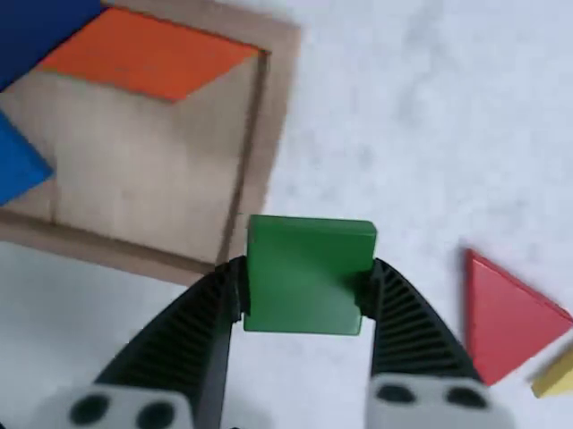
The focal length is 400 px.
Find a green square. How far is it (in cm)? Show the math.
Location: (309, 277)
Endpoints: (247, 272), (355, 279)
Size in pixels = sqrt((355 - 247)^2 + (279 - 272)^2) = 108 px
True size: about 3.2 cm
Distance from the camera = focal length * true size / size in pixels = 400 * 3.2 / 108 = 11.9 cm
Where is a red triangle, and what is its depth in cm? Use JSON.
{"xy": [507, 317], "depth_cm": 18.5}
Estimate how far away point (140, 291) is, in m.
0.197
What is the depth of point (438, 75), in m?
0.141
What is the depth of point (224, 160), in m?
0.159
